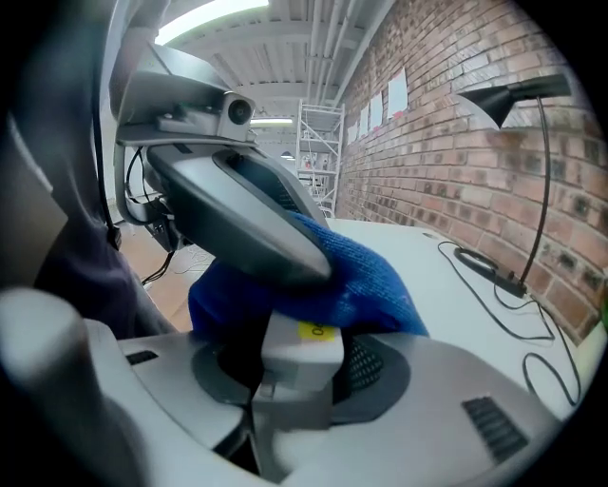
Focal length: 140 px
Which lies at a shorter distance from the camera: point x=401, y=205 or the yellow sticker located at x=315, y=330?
the yellow sticker located at x=315, y=330

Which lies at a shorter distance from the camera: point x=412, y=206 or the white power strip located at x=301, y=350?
the white power strip located at x=301, y=350

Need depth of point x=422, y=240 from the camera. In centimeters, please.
33.9 centimeters

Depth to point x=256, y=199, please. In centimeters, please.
6.5 centimeters

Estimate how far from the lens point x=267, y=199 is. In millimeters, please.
70 millimeters

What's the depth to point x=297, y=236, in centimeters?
6.4 centimeters

